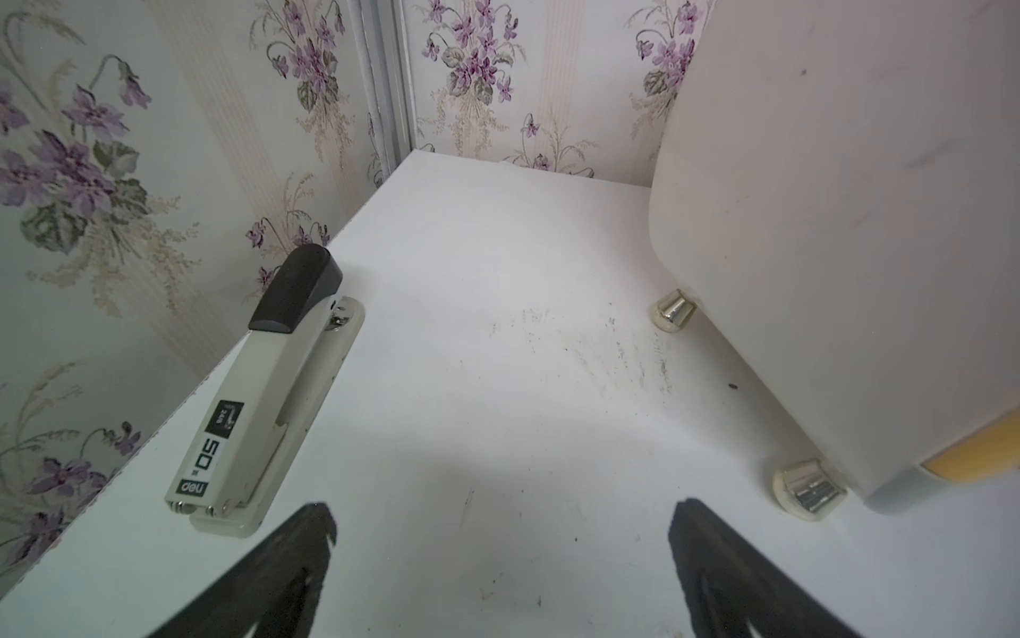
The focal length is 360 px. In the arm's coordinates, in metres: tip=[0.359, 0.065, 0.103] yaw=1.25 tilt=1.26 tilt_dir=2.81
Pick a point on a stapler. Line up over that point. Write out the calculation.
Stapler: at (306, 324)
Spot straight below the gripper: (496, 593)
Gap right in the picture ≈ -0.113 m
Gap up in the picture ≈ 0.113 m
Picture right, in the arm's axes = (cos(yaw), sin(yaw)) = (cos(1.25), sin(1.25)) = (0.315, 0.949)
Picture up, in the arm's axes = (-sin(yaw), cos(yaw)) = (-0.949, 0.315)
Move = gap right * picture right + gap up * picture up = -0.113 * (0.315, 0.949) + 0.113 * (-0.949, 0.315) = (-0.143, -0.072) m
Target = tip + move = (0.359, 0.065) + (-0.143, -0.072) = (0.216, -0.007) m
Length of the move = sqrt((-0.143)^2 + (-0.072)^2) = 0.160 m
Already lined up (within 0.02 m)? 0.160 >= 0.02, so no
